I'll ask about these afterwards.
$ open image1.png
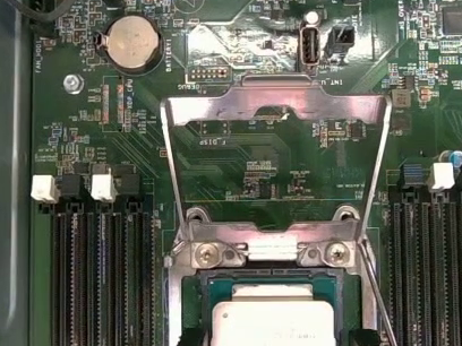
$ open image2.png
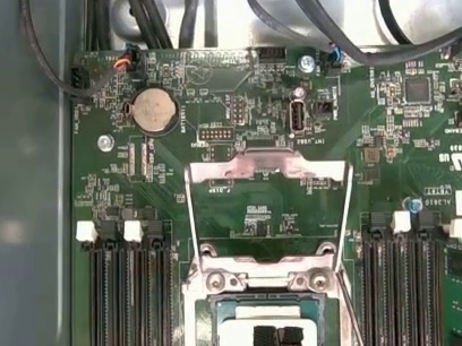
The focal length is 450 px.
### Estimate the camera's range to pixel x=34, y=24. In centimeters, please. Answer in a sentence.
It's about 18.4 centimeters away.

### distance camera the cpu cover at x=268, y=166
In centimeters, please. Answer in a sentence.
The cpu cover at x=268, y=166 sits about 20.5 centimeters away.

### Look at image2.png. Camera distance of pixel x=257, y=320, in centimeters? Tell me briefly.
Looks like 19.7 centimeters.

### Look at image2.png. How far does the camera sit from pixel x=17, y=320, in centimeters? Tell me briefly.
Somewhere near 17.0 centimeters.

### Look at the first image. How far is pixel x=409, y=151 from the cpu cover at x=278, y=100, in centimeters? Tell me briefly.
Estimated: 5.2 centimeters.

